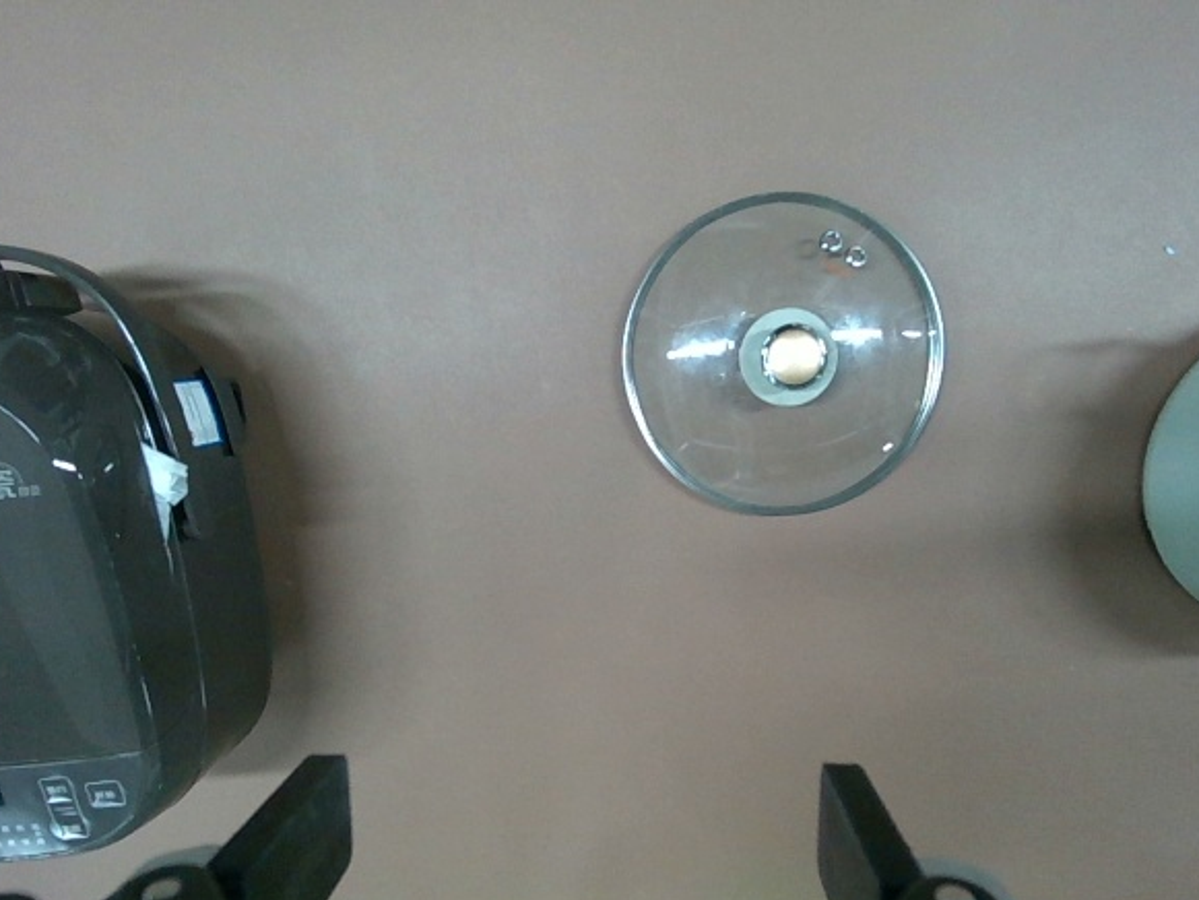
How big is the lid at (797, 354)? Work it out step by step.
Physical span ≈ 24.1 cm
Endpoints: (624, 354), (942, 354)
Apparent span = 942 − 624 = 318 px
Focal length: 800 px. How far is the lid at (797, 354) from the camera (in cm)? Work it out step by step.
Depth = focal length × physical span ÷ apparent span = 800 × 24.1 ÷ 318 = 60.6 cm
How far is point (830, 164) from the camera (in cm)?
58.3
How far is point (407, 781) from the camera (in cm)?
68.5
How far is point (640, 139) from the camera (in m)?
0.584
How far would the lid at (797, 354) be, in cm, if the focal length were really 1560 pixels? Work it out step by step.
Depth = focal length × physical span ÷ apparent span = 1560 × 24.1 ÷ 318 = 118.2 cm
